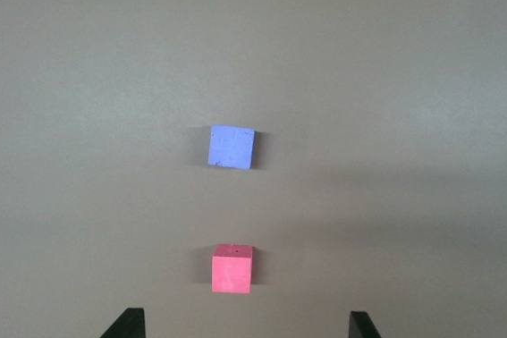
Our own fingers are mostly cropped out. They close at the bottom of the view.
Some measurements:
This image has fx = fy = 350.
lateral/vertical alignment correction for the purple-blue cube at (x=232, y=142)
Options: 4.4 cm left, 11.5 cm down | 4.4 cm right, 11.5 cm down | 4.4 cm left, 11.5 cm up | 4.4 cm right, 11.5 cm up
4.4 cm left, 11.5 cm up
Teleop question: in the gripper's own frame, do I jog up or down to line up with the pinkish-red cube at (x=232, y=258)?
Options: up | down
down
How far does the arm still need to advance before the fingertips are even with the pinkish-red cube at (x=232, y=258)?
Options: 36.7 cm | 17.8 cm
36.7 cm
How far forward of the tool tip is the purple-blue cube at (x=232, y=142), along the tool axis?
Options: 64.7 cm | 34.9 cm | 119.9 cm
34.9 cm
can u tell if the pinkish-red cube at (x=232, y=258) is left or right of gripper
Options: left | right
left
